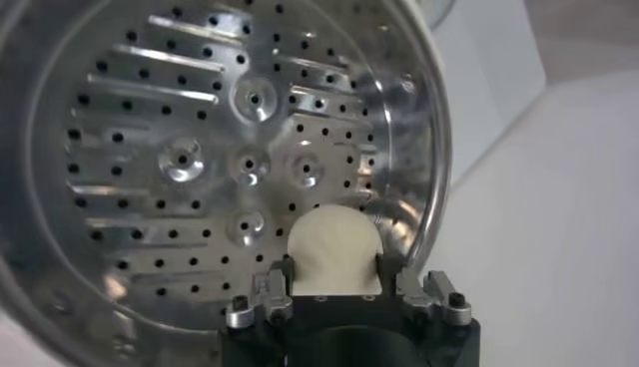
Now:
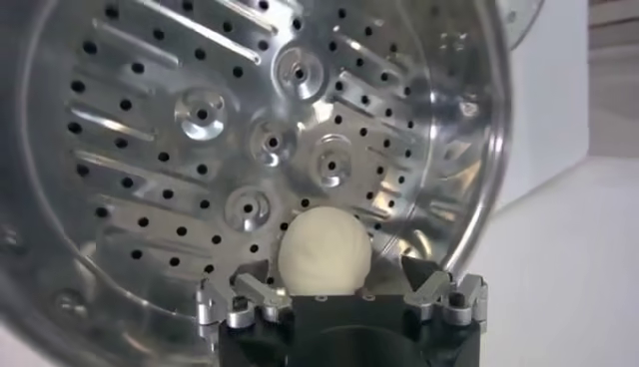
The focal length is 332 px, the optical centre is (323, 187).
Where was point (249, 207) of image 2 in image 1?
[245, 225]
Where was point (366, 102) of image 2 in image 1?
[320, 105]
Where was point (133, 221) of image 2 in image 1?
[150, 265]
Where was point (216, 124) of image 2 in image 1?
[196, 164]
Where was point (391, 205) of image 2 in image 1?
[369, 186]
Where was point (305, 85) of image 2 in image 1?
[261, 108]
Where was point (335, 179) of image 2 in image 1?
[312, 178]
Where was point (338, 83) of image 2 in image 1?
[291, 97]
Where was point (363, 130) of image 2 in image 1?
[325, 130]
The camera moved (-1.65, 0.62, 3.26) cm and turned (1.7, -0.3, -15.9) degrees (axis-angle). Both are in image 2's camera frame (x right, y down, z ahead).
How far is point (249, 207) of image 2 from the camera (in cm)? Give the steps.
Same point in image 1: (245, 225)
Lens distortion: small
With the camera's turn undone = (245, 225) rotated by (-1.7, 0.3, 15.9) degrees = (238, 212)
Parallax in x = 238 - 249 = -11 px
Pixels from centre = 238 - 323 = -85 px
Depth = (focal length · move right - pixels from centre · move ahead) / parallax = (332 · (-1.65) - (-85) · 3.26) / (-11) = (-547.8 - (-277.1)) / (-11) = -270.7 / (-11) = 24.6 cm
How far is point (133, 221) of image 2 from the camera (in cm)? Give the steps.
Same point in image 1: (150, 265)
Lens distortion: small
With the camera's turn undone = (150, 265) rotated by (-1.7, 0.3, 15.9) degrees = (135, 225)
Parallax in y = 225 - 221 = 4 px, too small to triangulate
Depth by eye ≈ 21.3 cm
